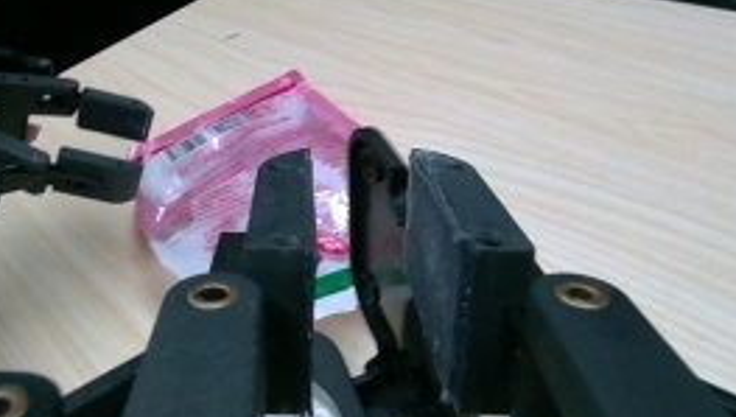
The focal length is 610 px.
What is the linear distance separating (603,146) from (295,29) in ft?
0.987

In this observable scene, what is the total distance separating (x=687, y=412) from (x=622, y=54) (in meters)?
0.448

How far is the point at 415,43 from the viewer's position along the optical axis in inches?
19.94

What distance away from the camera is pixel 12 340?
0.328 m

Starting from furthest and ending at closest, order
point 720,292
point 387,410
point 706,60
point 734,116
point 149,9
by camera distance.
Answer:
point 149,9 → point 706,60 → point 734,116 → point 720,292 → point 387,410

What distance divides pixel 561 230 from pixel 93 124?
261 mm

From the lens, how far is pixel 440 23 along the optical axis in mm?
525

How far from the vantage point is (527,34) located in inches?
19.43

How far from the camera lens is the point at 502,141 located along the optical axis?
401mm

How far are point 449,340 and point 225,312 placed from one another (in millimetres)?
32

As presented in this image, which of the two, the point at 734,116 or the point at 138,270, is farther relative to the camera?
the point at 734,116

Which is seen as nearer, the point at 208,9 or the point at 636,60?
the point at 636,60

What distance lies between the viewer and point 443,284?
0.281 ft

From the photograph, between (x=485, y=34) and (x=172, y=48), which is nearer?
(x=485, y=34)

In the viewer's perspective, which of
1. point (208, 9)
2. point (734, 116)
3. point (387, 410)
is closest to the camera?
point (387, 410)

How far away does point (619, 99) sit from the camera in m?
0.419

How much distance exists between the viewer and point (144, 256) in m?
0.365

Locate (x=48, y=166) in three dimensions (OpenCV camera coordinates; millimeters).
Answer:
(-147, -19, 267)

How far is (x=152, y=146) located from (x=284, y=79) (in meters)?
0.112

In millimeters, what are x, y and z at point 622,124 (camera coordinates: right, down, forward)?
(160, -54, 399)

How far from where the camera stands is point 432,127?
0.422 meters

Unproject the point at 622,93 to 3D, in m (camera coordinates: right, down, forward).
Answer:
(0.170, -0.078, 0.421)

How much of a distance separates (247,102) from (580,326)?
0.397 metres
